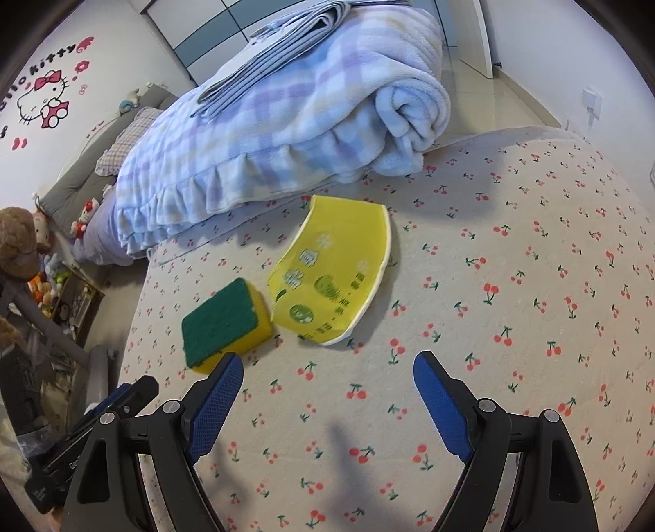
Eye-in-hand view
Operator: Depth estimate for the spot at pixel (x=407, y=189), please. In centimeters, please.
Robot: 24.1 cm
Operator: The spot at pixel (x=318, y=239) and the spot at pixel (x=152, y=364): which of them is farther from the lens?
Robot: The spot at pixel (x=152, y=364)
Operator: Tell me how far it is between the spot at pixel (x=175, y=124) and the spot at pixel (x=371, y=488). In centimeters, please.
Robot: 48.6 cm
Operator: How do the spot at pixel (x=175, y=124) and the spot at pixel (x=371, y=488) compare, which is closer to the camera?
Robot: The spot at pixel (x=371, y=488)
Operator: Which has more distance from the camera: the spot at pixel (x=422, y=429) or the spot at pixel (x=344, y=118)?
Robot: The spot at pixel (x=344, y=118)
